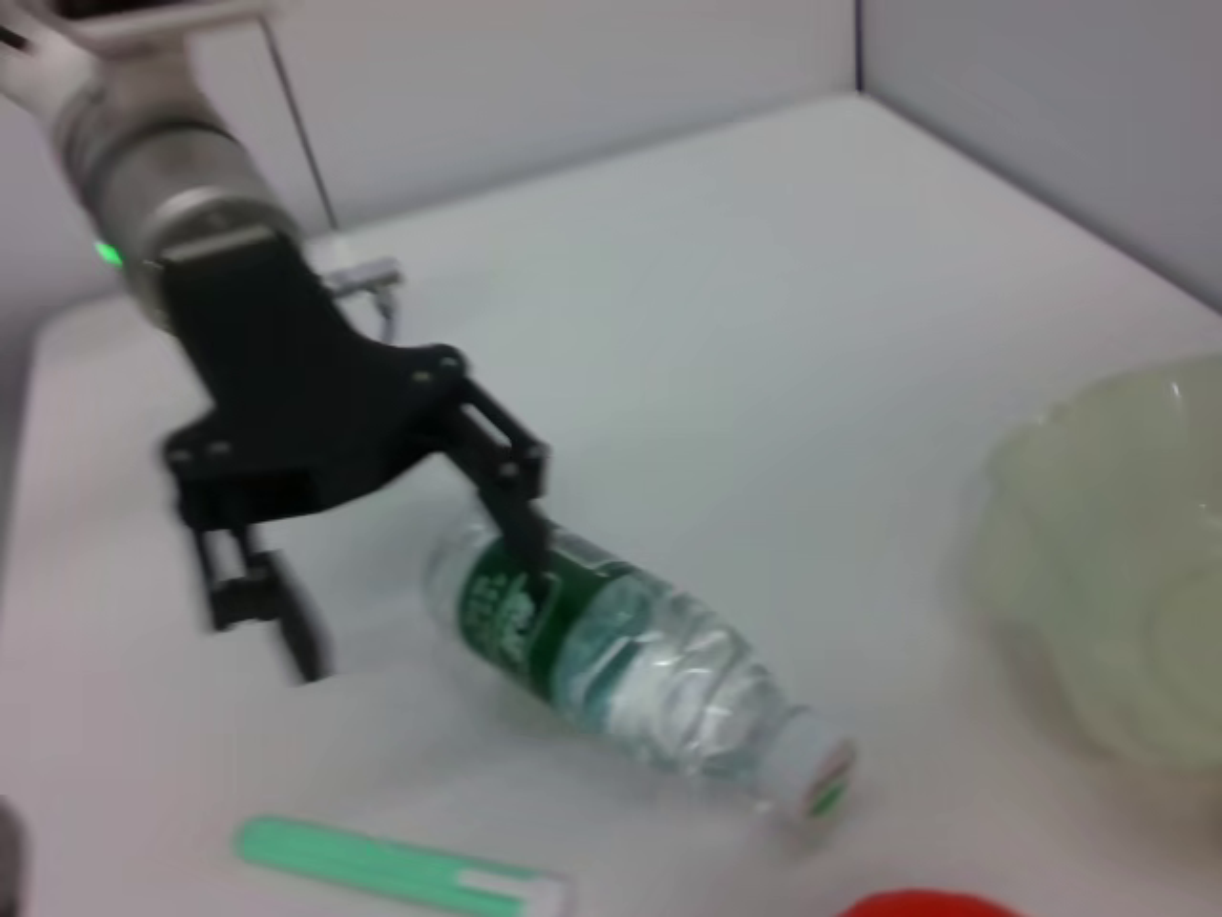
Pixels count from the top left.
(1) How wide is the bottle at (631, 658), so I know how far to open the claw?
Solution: Approximately 5.6 cm
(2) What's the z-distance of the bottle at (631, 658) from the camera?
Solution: Approximately 38.9 cm
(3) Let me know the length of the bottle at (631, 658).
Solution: Approximately 17.7 cm
